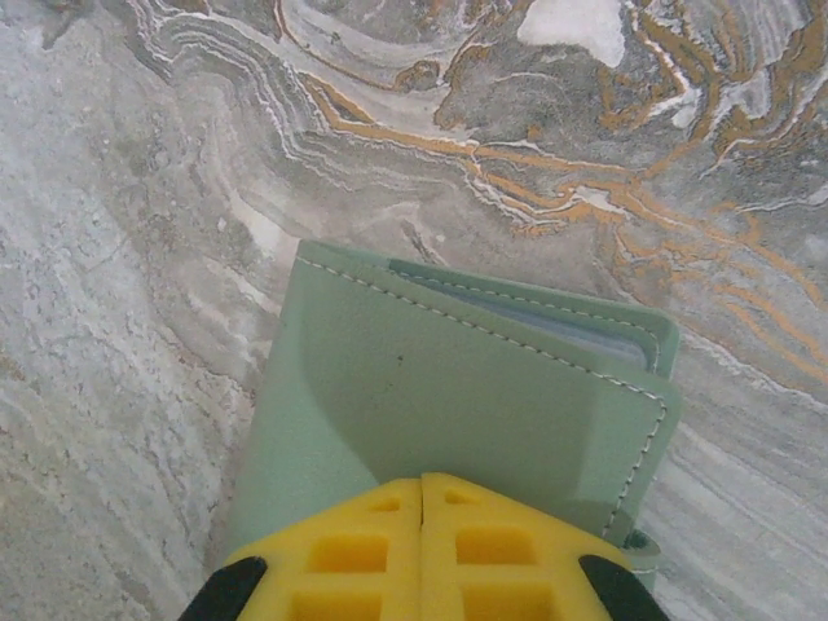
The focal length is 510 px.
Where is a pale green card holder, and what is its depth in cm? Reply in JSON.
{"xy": [409, 369], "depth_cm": 8.6}
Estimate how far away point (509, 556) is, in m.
0.072
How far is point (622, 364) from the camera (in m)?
0.076
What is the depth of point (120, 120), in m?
0.111
